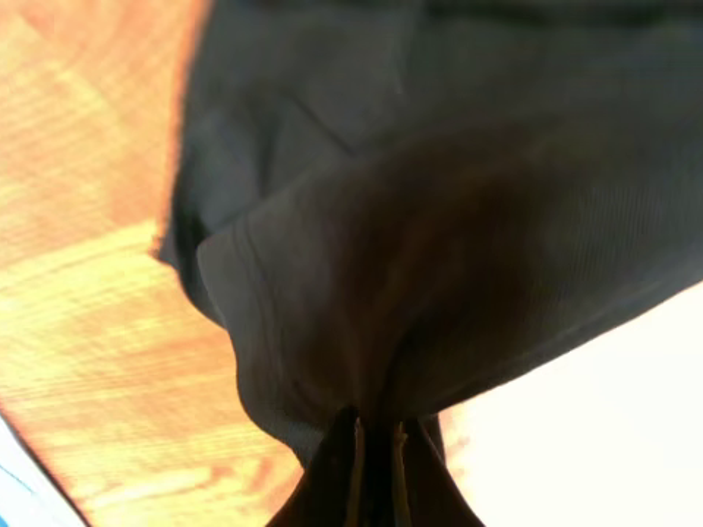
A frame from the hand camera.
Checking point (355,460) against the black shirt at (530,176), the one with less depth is point (355,460).
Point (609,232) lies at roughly 20.8 centimeters from the camera.
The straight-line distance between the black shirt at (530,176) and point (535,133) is 1.9 centimeters.
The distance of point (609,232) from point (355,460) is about 18.6 centimeters.
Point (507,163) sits 21.6 centimeters from the camera.
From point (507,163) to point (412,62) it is 6.3 centimeters.
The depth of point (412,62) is 21.4 centimeters.
